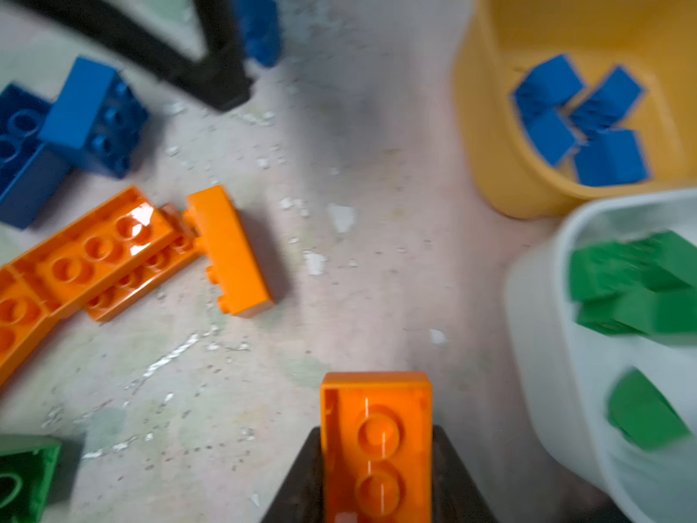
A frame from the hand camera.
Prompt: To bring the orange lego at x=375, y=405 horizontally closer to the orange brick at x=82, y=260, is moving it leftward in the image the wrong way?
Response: no

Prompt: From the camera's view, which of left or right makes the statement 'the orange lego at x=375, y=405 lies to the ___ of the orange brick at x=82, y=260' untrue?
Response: left

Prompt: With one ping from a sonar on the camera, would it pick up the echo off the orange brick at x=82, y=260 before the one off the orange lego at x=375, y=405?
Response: no

